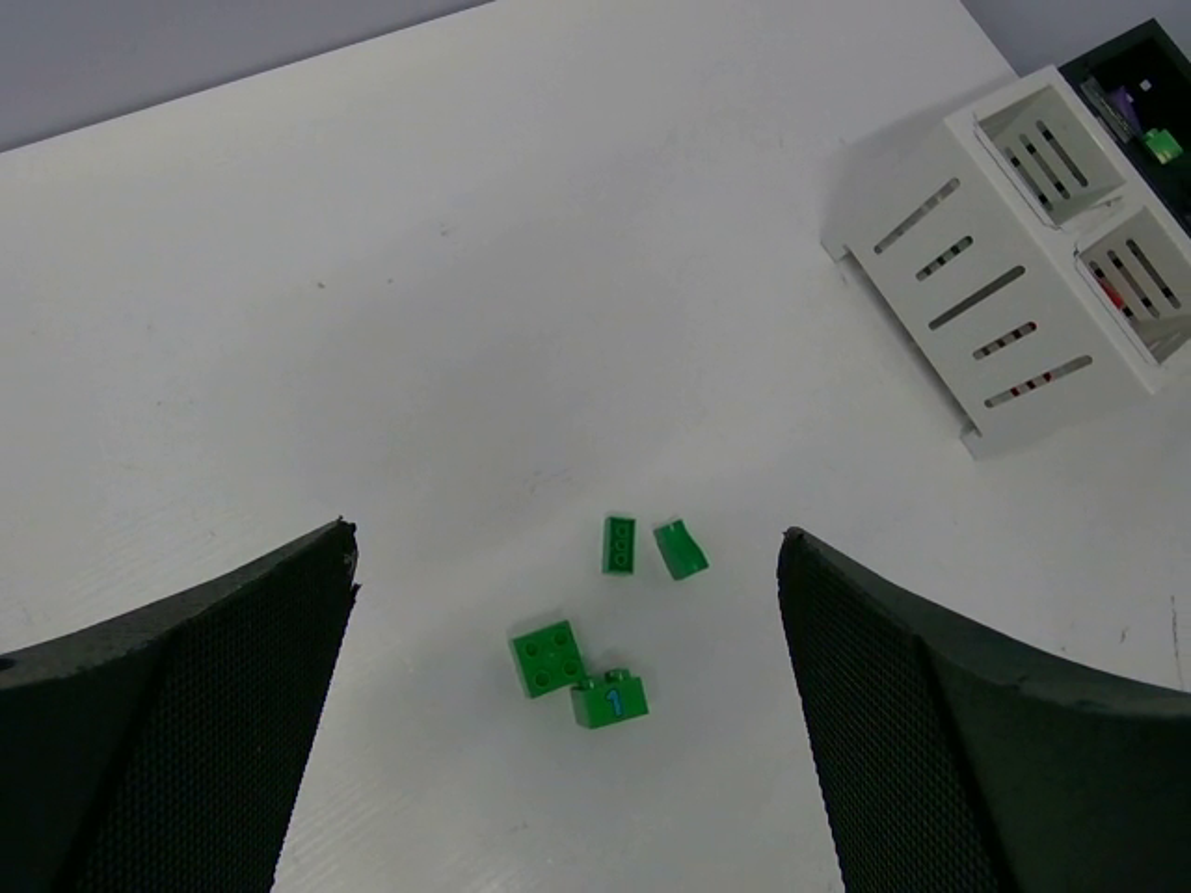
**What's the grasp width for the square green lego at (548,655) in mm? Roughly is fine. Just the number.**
32

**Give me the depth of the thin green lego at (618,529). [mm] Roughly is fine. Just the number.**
413

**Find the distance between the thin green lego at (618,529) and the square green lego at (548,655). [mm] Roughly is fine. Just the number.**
81

